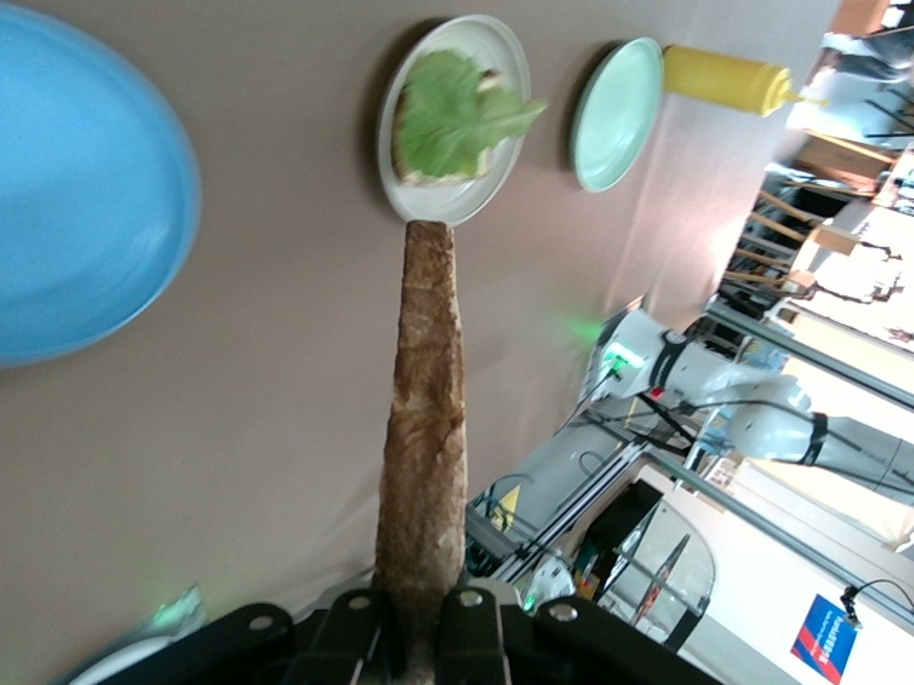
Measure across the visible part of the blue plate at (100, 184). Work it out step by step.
Real span: about 18.4 cm
Edges: (99, 44), (99, 337)
Apparent span = 337 - 44 = 293 px
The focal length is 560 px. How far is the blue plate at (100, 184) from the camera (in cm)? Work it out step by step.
Distance = focal length * real span / apparent span = 560 * 18.4 / 293 = 35.2 cm
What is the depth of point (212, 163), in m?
0.402
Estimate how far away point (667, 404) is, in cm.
115.5
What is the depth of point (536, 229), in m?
0.768
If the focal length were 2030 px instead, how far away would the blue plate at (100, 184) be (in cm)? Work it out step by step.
Distance = focal length * real span / apparent span = 2030 * 18.4 / 293 = 127.5 cm
